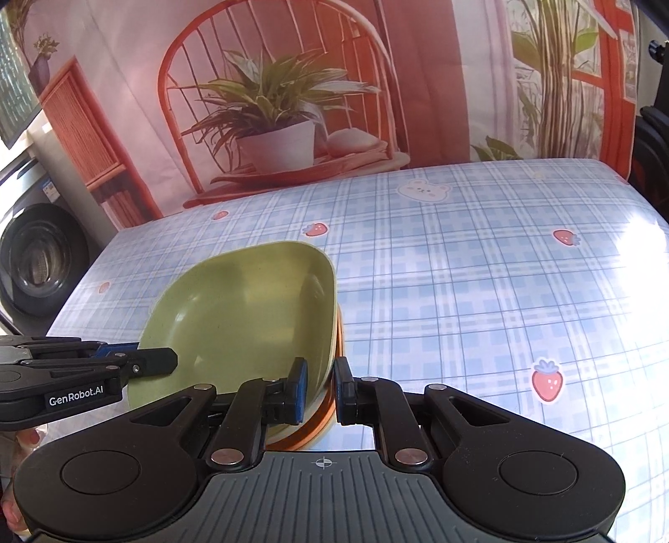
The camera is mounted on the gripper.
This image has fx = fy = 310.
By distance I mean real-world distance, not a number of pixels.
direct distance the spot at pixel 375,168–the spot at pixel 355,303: 36.2 centimeters
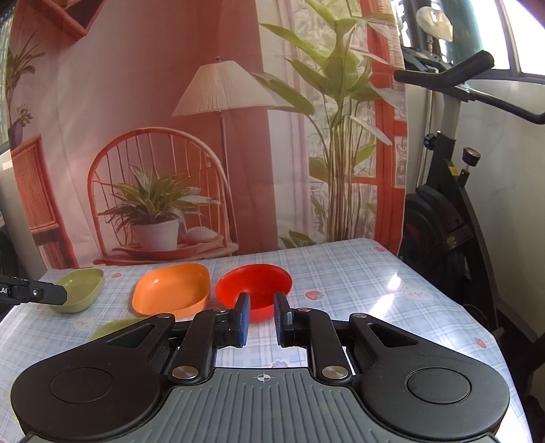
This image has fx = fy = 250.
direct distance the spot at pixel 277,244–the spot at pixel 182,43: 60.3 centimeters
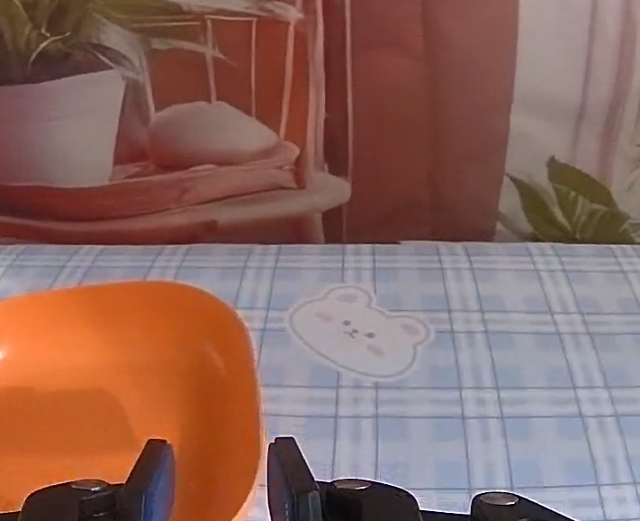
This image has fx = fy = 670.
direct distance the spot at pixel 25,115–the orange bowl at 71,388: 24.8 centimeters
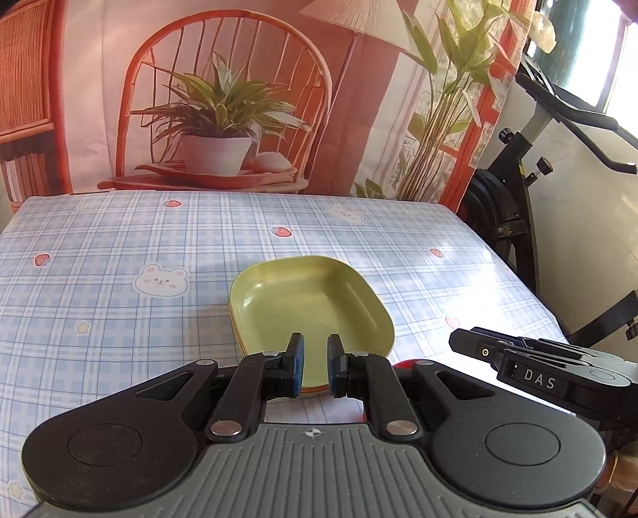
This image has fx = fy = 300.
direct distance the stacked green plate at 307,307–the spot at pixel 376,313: 7.9 centimeters
